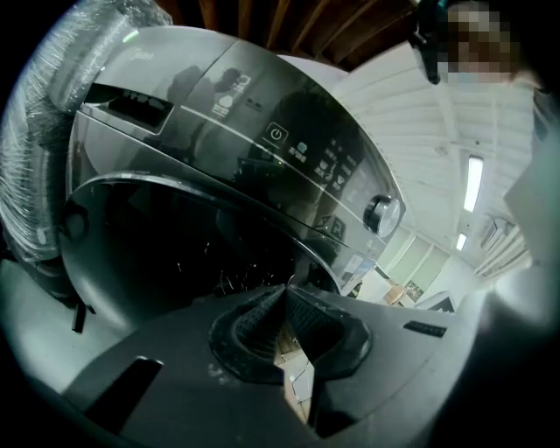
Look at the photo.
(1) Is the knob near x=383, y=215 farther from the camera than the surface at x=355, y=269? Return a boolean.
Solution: false
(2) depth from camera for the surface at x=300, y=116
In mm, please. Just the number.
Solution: 98
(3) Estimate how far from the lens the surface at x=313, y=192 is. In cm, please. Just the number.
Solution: 13.0
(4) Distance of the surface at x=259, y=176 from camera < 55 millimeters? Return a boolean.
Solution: false
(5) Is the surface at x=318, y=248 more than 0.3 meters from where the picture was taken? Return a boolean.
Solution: false
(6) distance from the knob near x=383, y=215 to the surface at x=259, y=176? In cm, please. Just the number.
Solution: 17.1
